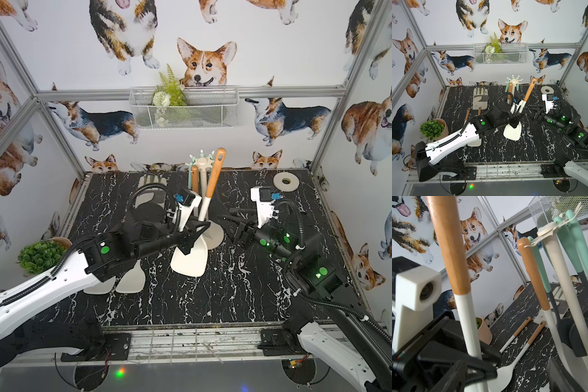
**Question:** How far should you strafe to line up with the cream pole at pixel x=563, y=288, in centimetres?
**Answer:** Right: 9.7 centimeters.

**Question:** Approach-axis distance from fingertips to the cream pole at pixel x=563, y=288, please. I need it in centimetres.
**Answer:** 14.3 centimeters.

